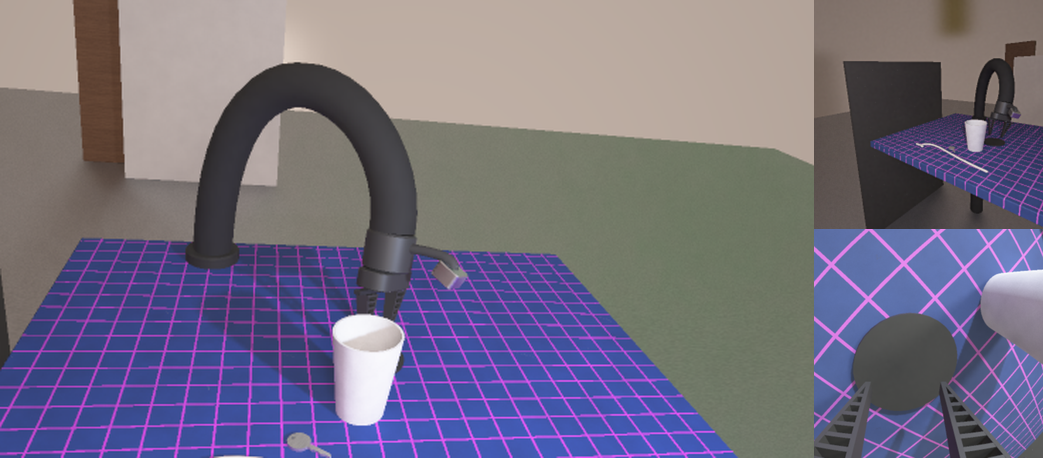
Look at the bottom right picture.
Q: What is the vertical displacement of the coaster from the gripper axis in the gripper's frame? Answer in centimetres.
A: Up: 0.9 cm.
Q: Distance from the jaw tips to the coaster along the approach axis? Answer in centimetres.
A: 2.4 cm.
